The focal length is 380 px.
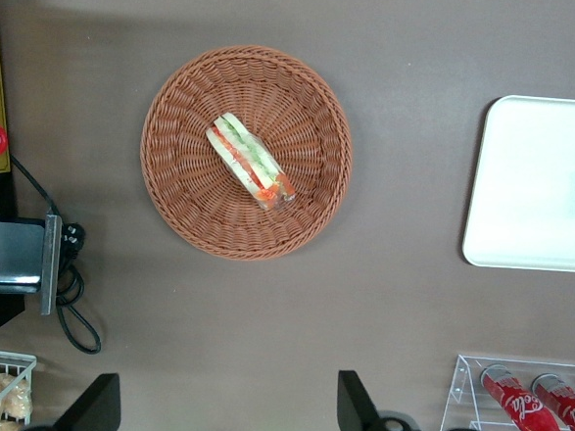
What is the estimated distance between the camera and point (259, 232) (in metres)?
0.585

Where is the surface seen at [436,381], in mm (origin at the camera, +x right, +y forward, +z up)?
(265, 669, -297)

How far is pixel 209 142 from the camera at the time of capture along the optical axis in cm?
55.9

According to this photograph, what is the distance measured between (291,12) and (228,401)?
0.643m

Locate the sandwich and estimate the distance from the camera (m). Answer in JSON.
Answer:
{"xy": [252, 163], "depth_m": 0.481}

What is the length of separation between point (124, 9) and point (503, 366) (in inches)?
32.98

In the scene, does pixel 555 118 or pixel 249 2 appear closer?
pixel 249 2

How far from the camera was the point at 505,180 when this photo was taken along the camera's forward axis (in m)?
0.598

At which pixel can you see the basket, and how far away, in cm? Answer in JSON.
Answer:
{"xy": [177, 197], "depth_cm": 56.7}

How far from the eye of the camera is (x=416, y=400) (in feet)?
2.219

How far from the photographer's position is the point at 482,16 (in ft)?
1.808

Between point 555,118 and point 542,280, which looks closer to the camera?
point 555,118

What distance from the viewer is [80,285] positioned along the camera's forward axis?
608mm

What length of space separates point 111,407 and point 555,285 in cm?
72.3

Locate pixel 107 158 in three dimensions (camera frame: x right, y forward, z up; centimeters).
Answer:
(-27.6, 57.9, 8.8)

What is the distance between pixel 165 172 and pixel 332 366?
0.431m

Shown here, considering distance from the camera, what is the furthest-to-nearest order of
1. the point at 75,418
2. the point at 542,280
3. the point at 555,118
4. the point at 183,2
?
1. the point at 542,280
2. the point at 555,118
3. the point at 183,2
4. the point at 75,418

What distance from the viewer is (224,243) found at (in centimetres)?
56.9

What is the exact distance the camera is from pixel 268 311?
2.086ft
